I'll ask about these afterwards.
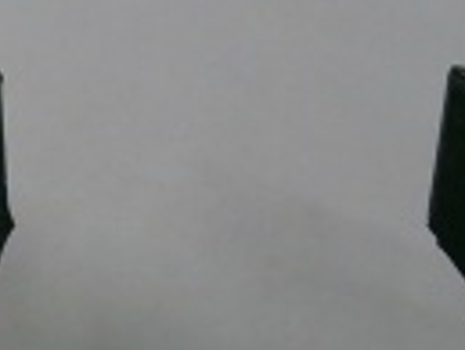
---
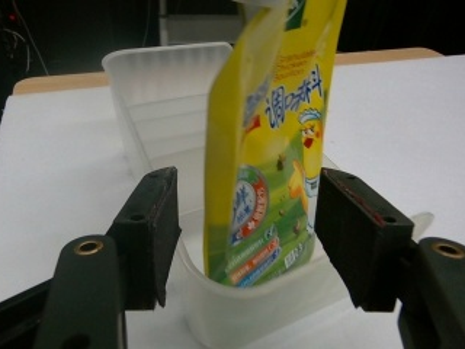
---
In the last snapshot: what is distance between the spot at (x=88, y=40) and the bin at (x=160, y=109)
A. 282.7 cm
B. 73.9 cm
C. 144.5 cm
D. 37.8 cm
C

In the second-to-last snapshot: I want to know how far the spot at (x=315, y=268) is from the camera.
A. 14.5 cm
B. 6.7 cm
A

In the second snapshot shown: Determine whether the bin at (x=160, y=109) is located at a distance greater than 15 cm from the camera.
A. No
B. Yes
B

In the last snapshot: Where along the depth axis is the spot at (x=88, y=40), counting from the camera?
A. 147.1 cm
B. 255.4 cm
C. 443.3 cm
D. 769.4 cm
A

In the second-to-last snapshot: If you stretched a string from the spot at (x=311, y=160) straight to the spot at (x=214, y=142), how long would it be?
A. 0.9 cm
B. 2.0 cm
B

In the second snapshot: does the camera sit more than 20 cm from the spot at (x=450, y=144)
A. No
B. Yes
B

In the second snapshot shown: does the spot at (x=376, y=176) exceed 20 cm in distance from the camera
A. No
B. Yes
B

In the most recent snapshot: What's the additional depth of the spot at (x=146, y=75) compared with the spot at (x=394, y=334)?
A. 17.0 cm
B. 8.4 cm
B

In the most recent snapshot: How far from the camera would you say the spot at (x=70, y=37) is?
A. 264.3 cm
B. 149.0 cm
B

